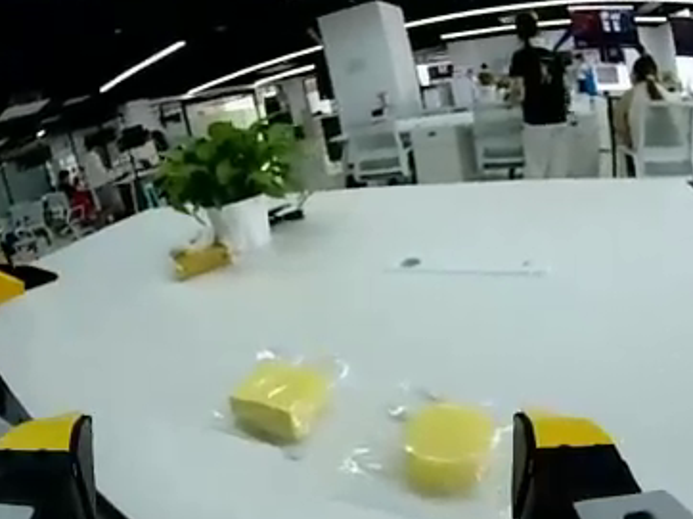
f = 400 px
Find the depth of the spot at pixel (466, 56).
I'd say 5.559 m.
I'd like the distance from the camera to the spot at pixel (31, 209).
It's 4.592 m away.
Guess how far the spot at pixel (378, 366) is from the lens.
About 0.475 m from the camera.
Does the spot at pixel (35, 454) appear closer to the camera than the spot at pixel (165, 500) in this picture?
Yes
